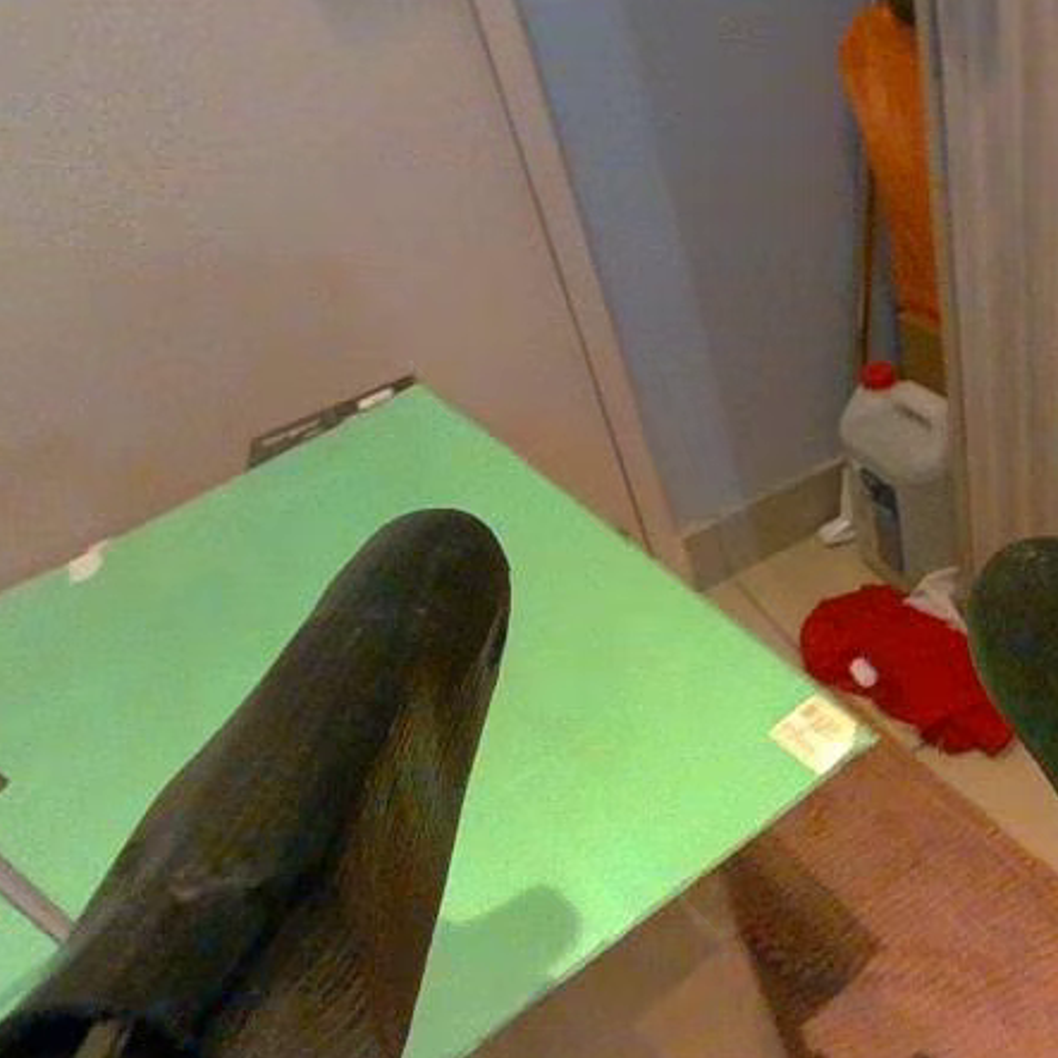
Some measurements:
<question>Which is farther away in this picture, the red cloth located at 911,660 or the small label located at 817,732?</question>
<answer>red cloth</answer>
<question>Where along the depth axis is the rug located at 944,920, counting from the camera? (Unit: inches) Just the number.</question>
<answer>34.6</answer>
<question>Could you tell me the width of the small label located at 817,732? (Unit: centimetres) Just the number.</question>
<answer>2.9</answer>
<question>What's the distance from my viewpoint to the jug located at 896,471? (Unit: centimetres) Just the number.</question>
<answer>106.4</answer>
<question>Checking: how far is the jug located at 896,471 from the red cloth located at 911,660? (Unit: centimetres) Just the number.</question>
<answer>21.1</answer>
